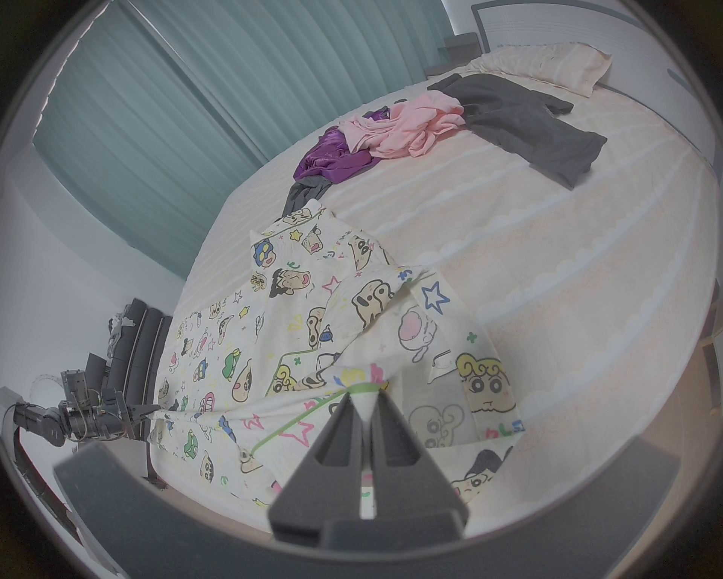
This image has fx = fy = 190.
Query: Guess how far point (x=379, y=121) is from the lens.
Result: 327 millimeters
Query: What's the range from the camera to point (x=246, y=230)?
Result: 486 millimeters
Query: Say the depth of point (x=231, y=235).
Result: 550 millimeters
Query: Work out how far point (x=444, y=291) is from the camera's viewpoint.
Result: 145 millimeters
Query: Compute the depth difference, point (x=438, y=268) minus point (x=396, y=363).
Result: 29 millimeters
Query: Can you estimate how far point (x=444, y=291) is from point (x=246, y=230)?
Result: 540 millimeters
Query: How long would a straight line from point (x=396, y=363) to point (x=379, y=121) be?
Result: 443 millimeters
